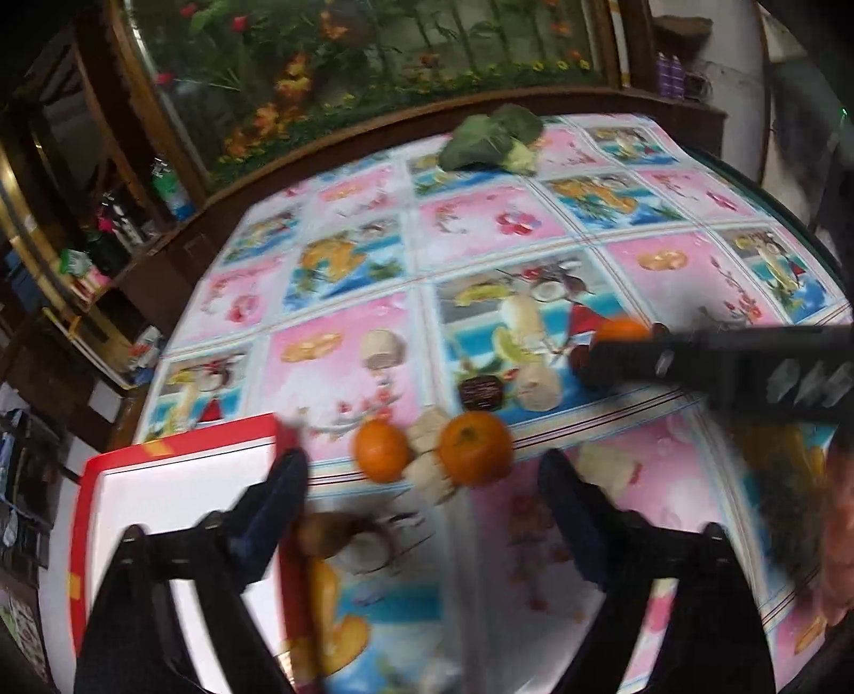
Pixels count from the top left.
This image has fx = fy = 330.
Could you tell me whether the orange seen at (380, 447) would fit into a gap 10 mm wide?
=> No
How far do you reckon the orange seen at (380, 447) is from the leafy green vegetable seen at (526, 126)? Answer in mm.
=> I get 412 mm.
